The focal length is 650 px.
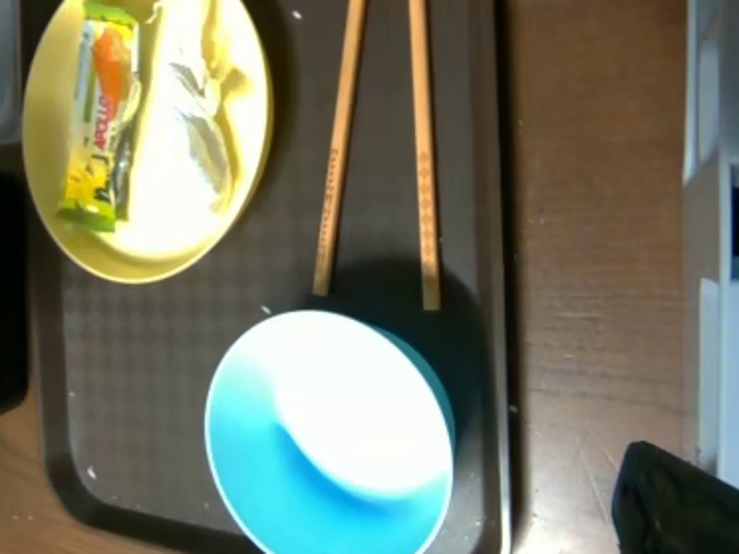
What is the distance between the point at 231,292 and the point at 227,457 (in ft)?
0.29

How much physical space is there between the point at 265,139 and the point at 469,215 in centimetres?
10.7

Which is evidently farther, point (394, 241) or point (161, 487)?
point (161, 487)

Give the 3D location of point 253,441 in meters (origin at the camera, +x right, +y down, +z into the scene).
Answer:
(-0.059, 0.082, 0.319)

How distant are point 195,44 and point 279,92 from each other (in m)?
0.05

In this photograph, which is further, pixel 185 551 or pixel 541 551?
pixel 185 551

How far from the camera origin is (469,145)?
0.29 meters

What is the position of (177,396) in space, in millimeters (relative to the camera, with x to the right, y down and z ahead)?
(-113, 70, 368)

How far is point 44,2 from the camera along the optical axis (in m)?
0.40

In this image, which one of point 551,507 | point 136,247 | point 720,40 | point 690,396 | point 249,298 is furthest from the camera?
point 136,247

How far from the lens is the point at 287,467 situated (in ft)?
1.08

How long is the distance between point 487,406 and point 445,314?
0.04m

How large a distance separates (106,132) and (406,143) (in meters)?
0.19

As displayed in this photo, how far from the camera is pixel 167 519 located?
0.38 meters

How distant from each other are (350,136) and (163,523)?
0.839ft

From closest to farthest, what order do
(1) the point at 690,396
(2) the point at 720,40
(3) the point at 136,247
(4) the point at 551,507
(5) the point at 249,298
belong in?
(2) the point at 720,40
(1) the point at 690,396
(4) the point at 551,507
(5) the point at 249,298
(3) the point at 136,247

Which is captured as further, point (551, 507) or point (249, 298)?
point (249, 298)

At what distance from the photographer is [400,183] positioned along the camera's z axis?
1.009 ft

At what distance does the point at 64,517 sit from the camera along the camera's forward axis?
0.41 m

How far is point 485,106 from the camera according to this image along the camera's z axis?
0.29 m

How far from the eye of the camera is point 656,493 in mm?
92

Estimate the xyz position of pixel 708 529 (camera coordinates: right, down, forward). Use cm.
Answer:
(3.9, 3.0, 8.1)

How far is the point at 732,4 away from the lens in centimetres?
16.9
